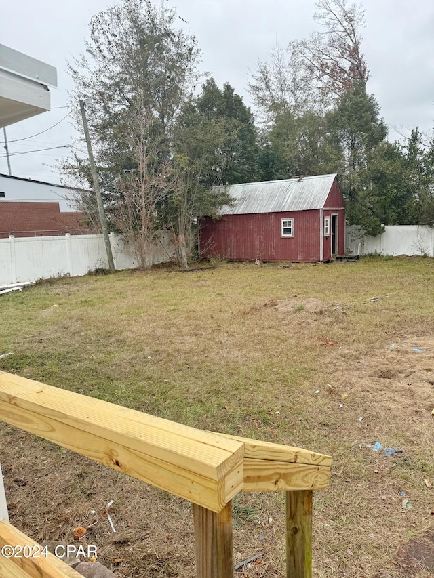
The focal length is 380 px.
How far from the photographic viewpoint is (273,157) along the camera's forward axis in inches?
886

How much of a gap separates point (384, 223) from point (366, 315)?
39.8ft

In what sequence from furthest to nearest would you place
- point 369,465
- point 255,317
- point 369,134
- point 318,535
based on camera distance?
point 369,134 > point 255,317 > point 369,465 > point 318,535

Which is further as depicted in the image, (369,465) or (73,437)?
(369,465)

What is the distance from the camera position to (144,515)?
241cm

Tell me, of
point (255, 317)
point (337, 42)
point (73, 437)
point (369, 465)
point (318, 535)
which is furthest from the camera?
point (337, 42)

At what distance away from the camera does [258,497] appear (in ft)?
8.52

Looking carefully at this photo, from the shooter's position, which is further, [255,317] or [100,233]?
[100,233]

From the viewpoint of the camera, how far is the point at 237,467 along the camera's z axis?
821 millimetres

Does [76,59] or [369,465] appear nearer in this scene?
[369,465]

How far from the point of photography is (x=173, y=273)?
14.6 metres

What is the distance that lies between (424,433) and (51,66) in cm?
373

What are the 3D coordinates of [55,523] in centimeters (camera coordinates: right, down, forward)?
(-99, 144, 234)

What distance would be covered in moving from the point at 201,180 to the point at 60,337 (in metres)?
13.8

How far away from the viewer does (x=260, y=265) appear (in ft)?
53.7

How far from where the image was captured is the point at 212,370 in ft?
15.6

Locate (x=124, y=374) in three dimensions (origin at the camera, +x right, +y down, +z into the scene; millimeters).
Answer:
(-1131, 1044, 4664)

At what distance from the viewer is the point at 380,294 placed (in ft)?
29.4

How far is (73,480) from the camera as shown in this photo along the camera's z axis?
278 cm

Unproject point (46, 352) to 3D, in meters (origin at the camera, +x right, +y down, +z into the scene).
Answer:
(-2.45, 0.91, 5.49)

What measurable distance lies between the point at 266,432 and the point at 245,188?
16.7 m

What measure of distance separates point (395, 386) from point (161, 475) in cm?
399

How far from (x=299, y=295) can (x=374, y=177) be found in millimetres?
10891
